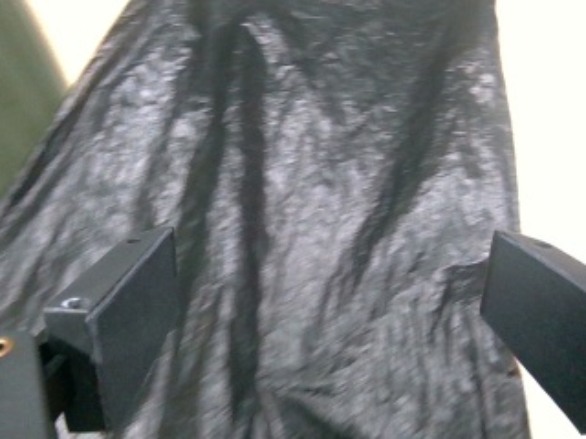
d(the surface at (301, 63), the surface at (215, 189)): 9.4cm
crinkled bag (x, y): (297, 211)
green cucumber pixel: Green cucumber not found
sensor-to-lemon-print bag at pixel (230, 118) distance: Not in the image
